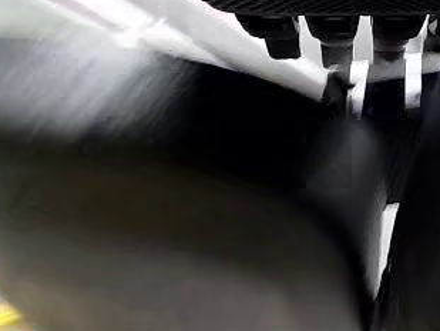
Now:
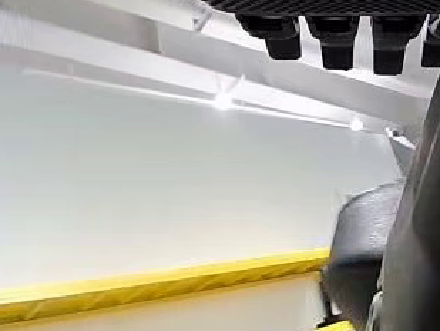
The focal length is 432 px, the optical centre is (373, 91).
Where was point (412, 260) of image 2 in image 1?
moved
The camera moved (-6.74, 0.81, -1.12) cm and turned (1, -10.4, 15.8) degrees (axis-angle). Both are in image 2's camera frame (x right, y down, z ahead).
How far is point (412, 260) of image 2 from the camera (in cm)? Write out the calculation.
Match in image 1: it moved, so can't triangulate
Depth by eye: about 8.2 cm
